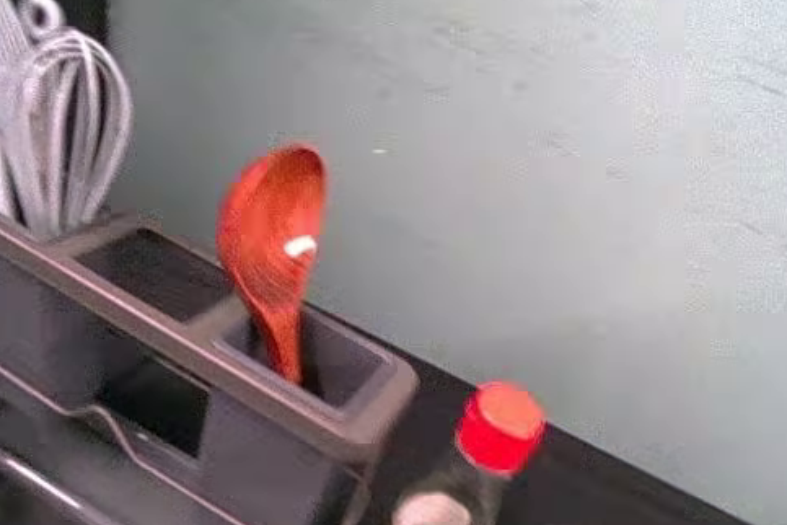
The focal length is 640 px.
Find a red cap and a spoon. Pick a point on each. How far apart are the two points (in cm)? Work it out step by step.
Red cap: at (504, 423), depth ≈ 25.4 cm
Spoon: at (268, 230), depth ≈ 25.5 cm
Difference across the image ≈ 12.1 cm
Depth difference = 25.5 - 25.4 = 0.1 cm
Total distance = sqrt(difference across the image^2 + depth difference^2) = sqrt(12.1^2 + 0.1^2) = 12.1 cm
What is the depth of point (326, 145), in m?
0.837
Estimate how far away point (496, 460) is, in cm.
26.0
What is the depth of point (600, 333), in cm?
81.6
